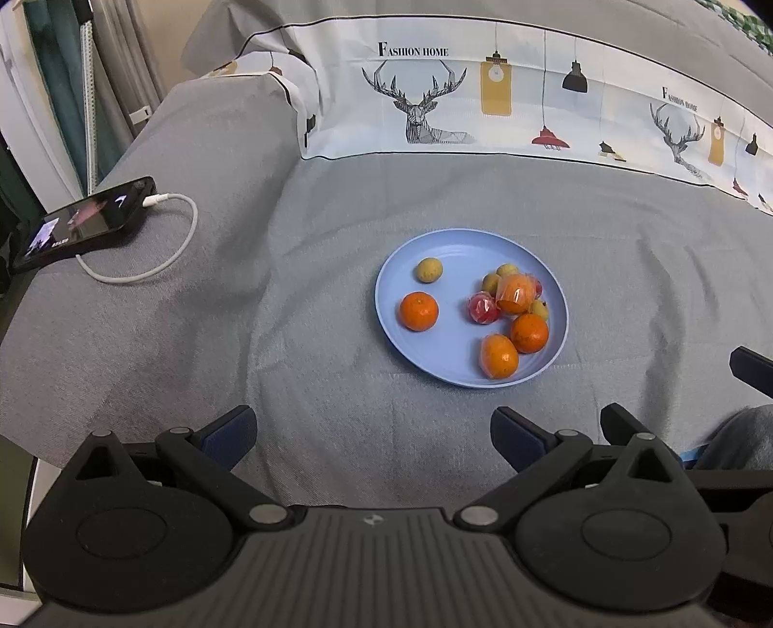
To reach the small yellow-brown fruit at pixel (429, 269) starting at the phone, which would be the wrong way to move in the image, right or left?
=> left
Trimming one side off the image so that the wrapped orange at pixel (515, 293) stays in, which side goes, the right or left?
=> left
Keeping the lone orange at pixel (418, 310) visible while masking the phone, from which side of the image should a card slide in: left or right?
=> left
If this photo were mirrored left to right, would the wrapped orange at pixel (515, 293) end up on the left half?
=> yes
